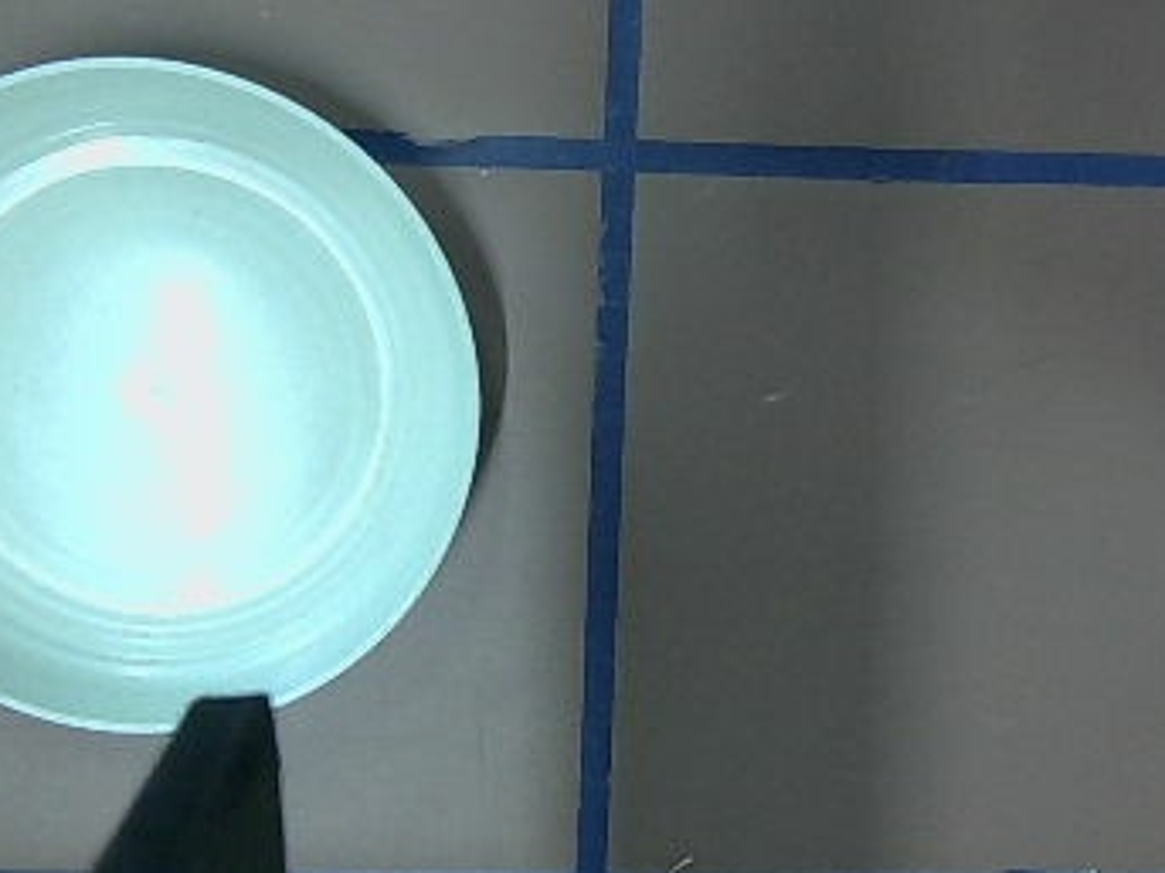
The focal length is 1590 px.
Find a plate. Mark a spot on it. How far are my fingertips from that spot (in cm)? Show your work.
Where the fingertips would meet: pixel (753, 726), depth ~ 15.9 cm
Plate: pixel (130, 399), depth ~ 47.1 cm
Ahead = object depth - fingertip depth = 47.1 - 15.9 = 31.2 cm
Right of the fingertips ~ -16.3 cm
Down from the fingertips ~ -2.1 cm
Distance = sqrt(ahead**2 + right**2 + down**2) = sqrt(31.2**2 + (-16.3)**2 + (-2.1)**2) = 35.3 cm
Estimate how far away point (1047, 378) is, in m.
0.49
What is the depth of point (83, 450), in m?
0.47
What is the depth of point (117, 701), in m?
0.47
